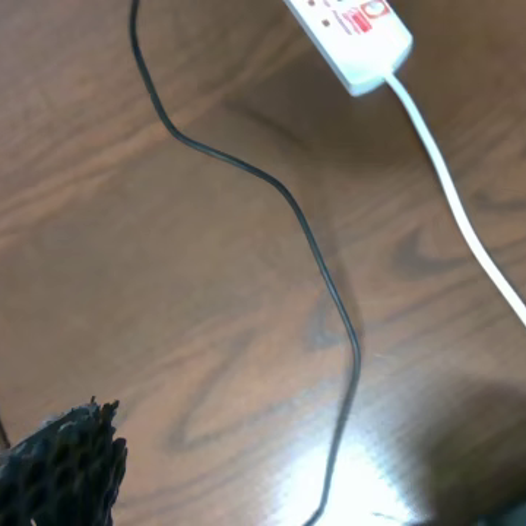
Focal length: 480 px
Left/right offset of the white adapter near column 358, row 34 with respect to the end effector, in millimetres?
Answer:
18 mm right, roughly.
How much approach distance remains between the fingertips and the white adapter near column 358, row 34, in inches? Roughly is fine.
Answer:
About 14 in.
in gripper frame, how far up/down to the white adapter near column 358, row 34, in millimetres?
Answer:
You'd move 79 mm up.
